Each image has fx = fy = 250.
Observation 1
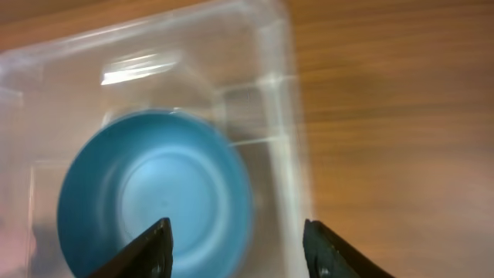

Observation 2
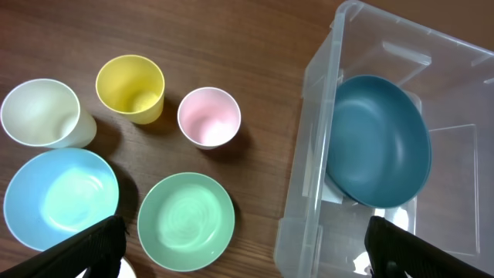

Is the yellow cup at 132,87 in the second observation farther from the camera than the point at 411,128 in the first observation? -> yes
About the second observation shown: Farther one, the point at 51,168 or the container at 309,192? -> point at 51,168
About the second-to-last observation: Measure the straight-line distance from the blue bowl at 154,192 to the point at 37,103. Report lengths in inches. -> 10.3
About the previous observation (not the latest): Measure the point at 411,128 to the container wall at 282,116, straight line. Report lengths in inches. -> 5.7
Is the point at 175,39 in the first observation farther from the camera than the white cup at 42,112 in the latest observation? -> yes
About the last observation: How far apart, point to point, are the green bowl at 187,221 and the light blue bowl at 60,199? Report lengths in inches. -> 6.6
